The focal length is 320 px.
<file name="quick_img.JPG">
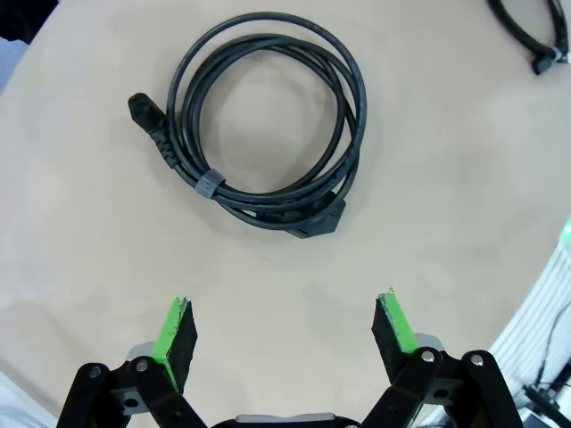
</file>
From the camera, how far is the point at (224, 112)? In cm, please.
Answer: 24.3 cm from the camera.
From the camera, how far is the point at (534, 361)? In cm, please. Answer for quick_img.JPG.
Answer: I'd estimate 53.5 cm.
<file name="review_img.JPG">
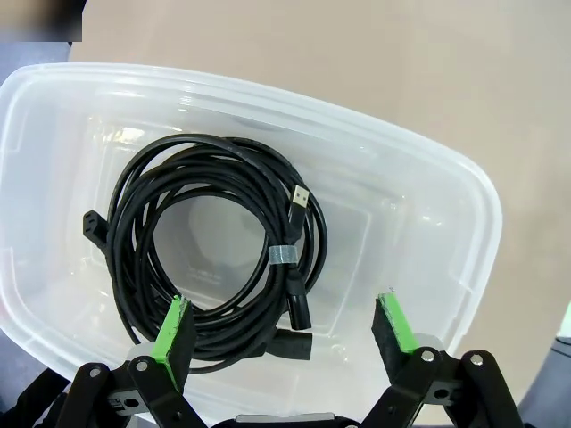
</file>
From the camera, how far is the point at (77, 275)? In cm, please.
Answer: Looks like 26.7 cm.
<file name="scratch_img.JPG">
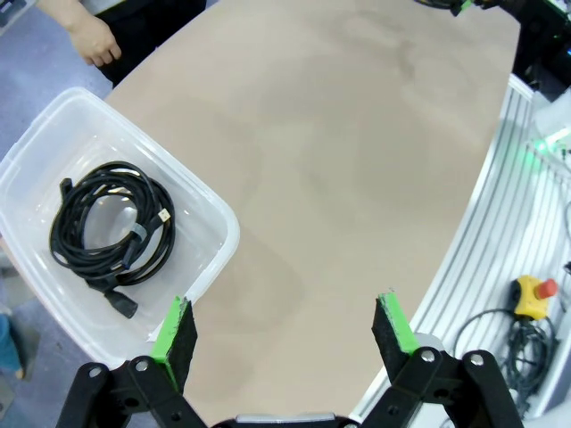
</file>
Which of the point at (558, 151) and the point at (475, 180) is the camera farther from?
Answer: The point at (558, 151) lies farther out.
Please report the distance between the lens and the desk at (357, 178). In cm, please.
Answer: It's roughly 45.0 cm from the lens.
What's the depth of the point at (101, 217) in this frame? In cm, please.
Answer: About 40.6 cm.
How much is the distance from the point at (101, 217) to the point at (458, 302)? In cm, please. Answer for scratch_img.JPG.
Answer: Just about 63.6 cm.
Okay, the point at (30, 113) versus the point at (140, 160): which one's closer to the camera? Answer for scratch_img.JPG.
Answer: The point at (140, 160) is the nearer one.
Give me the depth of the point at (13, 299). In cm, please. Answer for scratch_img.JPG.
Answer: Maybe 117.2 cm.
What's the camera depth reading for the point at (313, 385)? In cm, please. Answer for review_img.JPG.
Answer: 25.4 cm or so.
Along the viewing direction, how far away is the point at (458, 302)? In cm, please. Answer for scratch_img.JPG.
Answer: It's 55.6 cm away.
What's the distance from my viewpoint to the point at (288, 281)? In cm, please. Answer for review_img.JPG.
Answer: 18.5 cm or so.
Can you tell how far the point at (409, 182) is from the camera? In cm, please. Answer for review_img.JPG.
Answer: The depth is 25.2 cm.
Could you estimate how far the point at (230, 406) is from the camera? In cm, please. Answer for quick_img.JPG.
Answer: The camera is 29.2 cm from the point at (230, 406).
